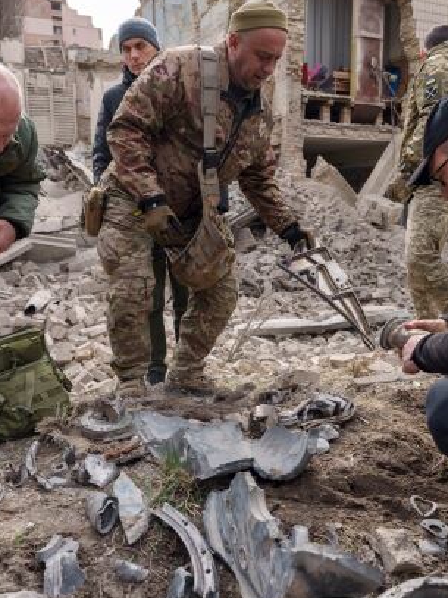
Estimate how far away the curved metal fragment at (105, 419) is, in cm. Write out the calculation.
Opposite edges: (77, 419), (132, 419)
Real size ≈ 27.4 cm
Size in pixels = 132 - 77 = 55 px
Focal length ≈ 580 px
Depth = focal length × real size / size in pixels = 580 × 27.4 / 55 = 288.9 cm
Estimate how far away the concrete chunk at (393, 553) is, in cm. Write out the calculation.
Opposite edges: (372, 547), (419, 547)
Real size ≈ 14.9 cm
Size in pixels = 419 - 372 = 47 px
Depth = focal length × real size / size in pixels = 580 × 14.9 / 47 = 183.9 cm
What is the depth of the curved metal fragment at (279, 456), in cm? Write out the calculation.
Opposite edges: (251, 452), (314, 452)
Real size ≈ 26.4 cm
Size in pixels = 314 - 251 = 63 px
Depth = focal length × real size / size in pixels = 580 × 26.4 / 63 = 243.0 cm
